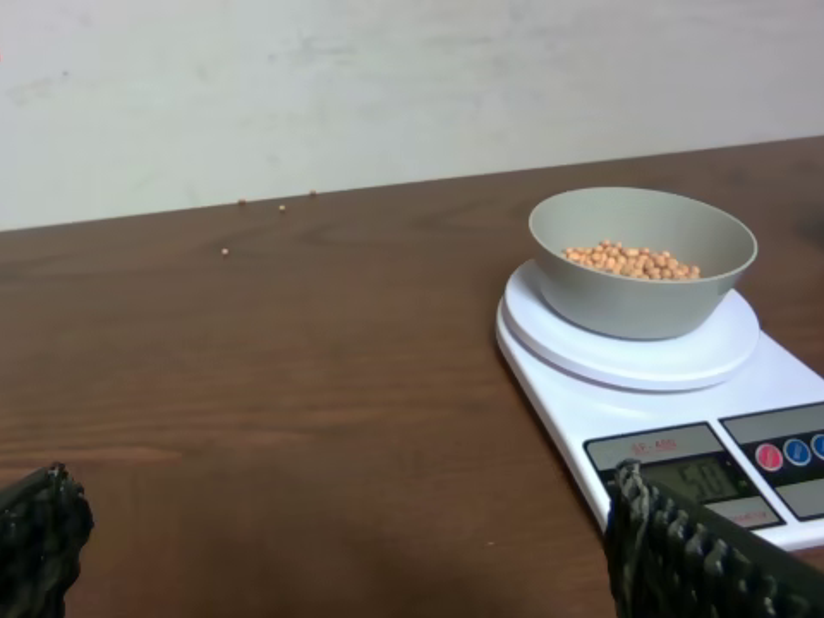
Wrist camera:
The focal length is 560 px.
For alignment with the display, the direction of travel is right.
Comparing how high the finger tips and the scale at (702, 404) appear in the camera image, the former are lower.
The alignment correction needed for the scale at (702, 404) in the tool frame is 0.182 m right and 0.097 m down.
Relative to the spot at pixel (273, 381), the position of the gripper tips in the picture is lower.
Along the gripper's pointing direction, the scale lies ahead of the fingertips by 0.165 m.
